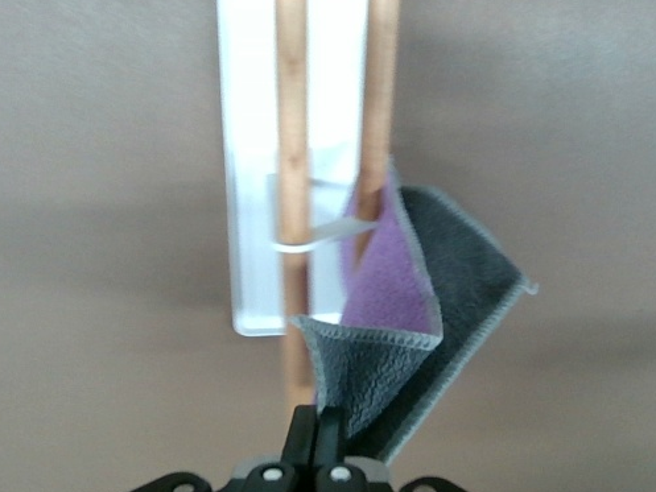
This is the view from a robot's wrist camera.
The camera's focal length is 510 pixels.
Estimate how far from the lens the point at (x=291, y=24) is. Reply in plain English. Answer: Looking through the camera, the point at (x=291, y=24) is about 19.6 centimetres away.
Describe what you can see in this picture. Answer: A purple and grey towel hangs on one of two wooden rods, with a white plastic object behind them and a black gripper at the bottom edge.
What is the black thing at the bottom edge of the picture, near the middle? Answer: It is your gripper.
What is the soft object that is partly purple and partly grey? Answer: A towel or cloth
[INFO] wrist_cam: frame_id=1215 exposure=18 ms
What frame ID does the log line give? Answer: The frame ID is 1215.
camera to the towel @ (x=408, y=309) distance pls
Reply in plain English. Answer: The camera is separated from the towel @ (x=408, y=309) by 17.2 centimetres.
